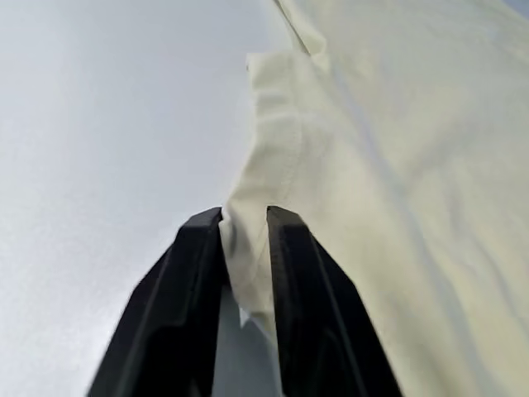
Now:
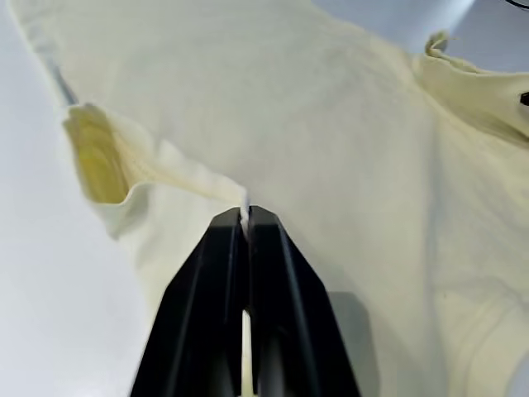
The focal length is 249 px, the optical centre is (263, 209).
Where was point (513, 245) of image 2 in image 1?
out of view
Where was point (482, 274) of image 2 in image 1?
out of view
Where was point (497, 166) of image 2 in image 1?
out of view
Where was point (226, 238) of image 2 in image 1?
on the gripper
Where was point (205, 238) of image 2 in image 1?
on the gripper
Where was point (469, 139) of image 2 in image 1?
out of view
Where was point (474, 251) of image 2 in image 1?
out of view
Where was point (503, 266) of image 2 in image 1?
out of view
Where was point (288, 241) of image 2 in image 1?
on the gripper
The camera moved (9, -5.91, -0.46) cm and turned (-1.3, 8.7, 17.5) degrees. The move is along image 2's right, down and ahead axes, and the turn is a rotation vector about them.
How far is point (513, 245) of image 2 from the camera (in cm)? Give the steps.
Match in image 1: out of view, so can't triangulate
Depth by eye ≈ 16.3 cm
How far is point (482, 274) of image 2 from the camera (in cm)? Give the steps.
Match in image 1: out of view, so can't triangulate
Depth by eye ≈ 14.7 cm
